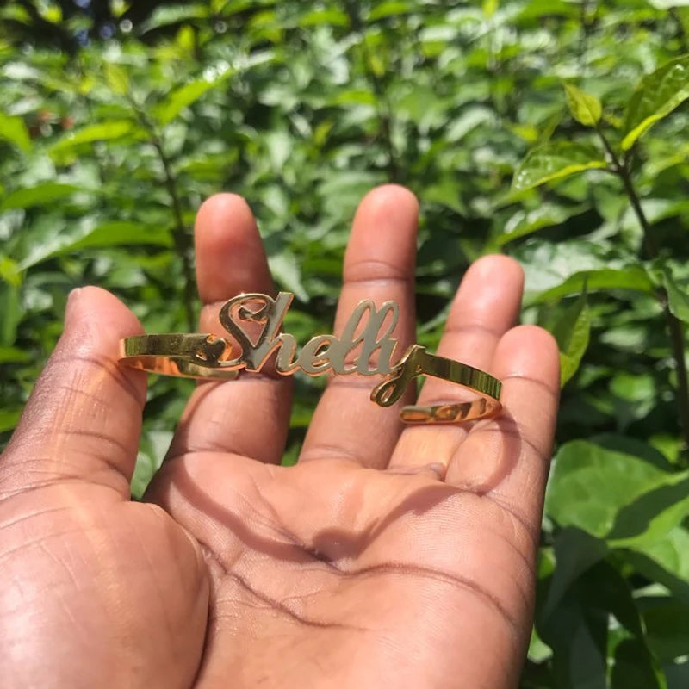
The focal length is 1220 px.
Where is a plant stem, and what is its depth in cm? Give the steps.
Pixel: (176, 214)
Edge pixels: (130, 96), (194, 327)
Span in pixels = sqrt((194 - 130)^2 + (327 - 96)^2) = 240 px
Real span ≈ 10.4 cm
Depth = focal length * real span / span in pixels = 1220 * 10.4 / 240 = 52.9 cm
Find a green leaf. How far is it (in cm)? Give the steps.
Pixel: (97, 239)
Edge pixels: (20, 263), (166, 229)
Span in pixels = sqrt((166 - 20)^2 + (263 - 229)^2) = 150 px
Real span ≈ 6.3 cm
Depth = focal length * real span / span in pixels = 1220 * 6.3 / 150 = 51.2 cm
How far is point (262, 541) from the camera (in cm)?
44.3
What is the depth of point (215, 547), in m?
0.438
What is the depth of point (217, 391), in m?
0.484
